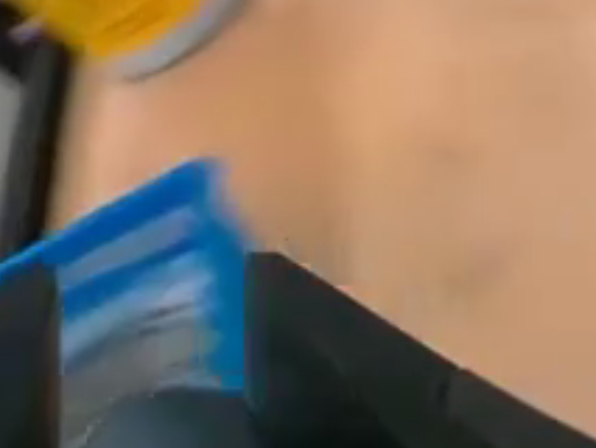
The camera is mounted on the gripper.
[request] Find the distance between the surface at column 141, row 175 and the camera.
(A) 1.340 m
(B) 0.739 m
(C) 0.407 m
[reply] C
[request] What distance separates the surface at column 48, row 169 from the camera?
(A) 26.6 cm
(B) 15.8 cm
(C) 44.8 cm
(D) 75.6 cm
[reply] C
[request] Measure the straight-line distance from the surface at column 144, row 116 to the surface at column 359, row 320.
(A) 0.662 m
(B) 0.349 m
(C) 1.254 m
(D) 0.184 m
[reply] B
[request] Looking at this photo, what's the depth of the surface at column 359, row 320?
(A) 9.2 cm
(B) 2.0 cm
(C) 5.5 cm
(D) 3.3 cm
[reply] A
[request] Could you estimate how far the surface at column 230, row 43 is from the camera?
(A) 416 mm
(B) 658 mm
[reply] A
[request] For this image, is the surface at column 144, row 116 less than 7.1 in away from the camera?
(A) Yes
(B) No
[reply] B
